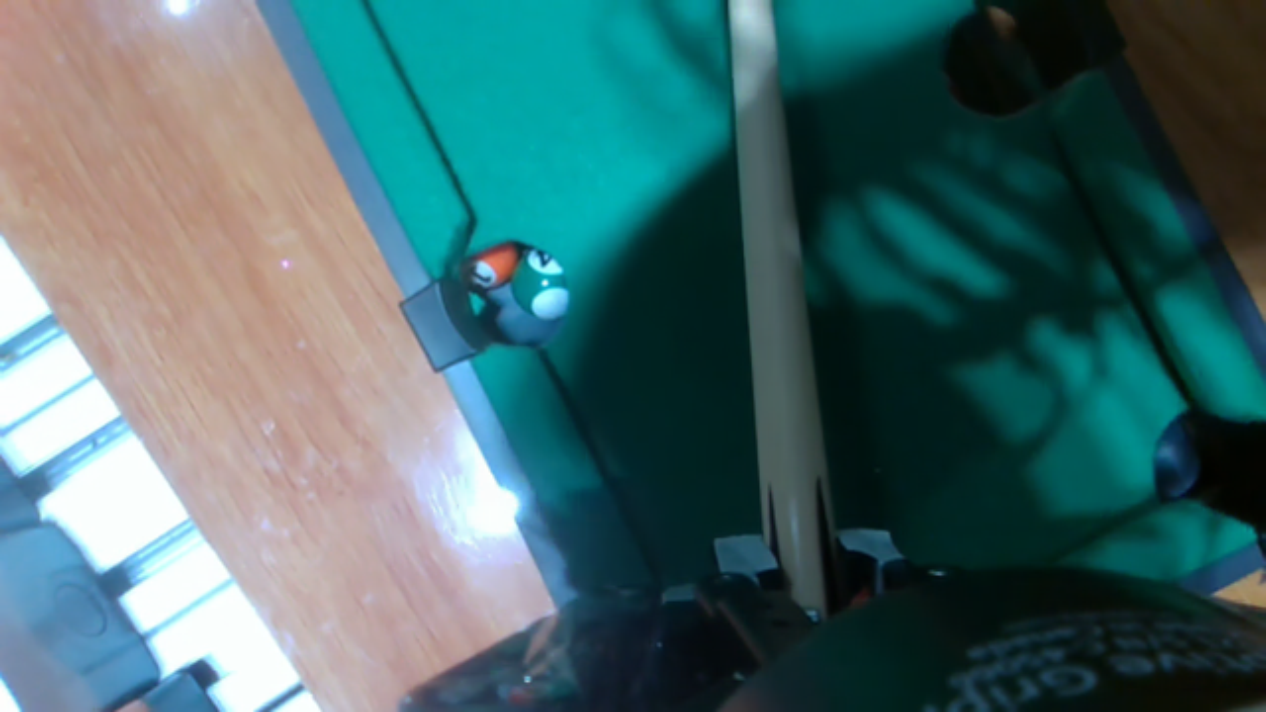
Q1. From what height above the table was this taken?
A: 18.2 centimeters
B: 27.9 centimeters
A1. B

